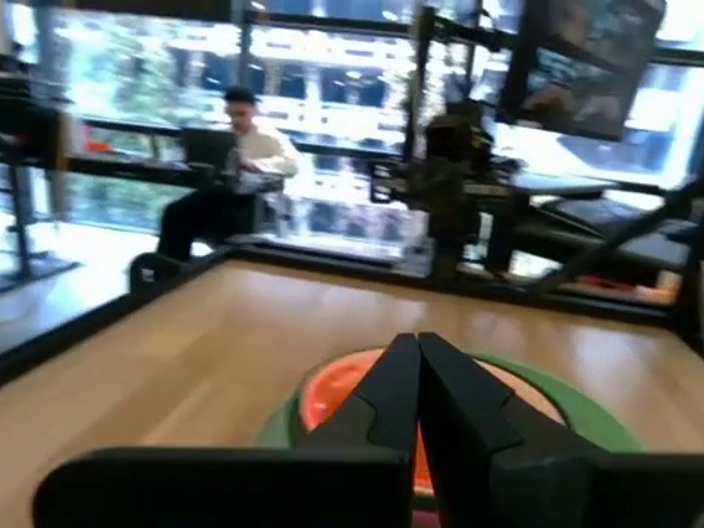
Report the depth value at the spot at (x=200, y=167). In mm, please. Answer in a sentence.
The spot at (x=200, y=167) is at a depth of 2109 millimetres.
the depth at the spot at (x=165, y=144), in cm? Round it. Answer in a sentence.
Seen from the camera, the spot at (x=165, y=144) lies at a depth of 257 centimetres.
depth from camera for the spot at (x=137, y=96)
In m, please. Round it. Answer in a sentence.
Looking through the camera, the spot at (x=137, y=96) is about 3.47 metres away.
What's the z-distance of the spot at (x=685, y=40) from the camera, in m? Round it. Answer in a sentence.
The range from the camera to the spot at (x=685, y=40) is 2.90 metres.
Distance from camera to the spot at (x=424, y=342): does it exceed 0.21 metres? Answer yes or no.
No
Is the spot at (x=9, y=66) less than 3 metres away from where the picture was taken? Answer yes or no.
Yes
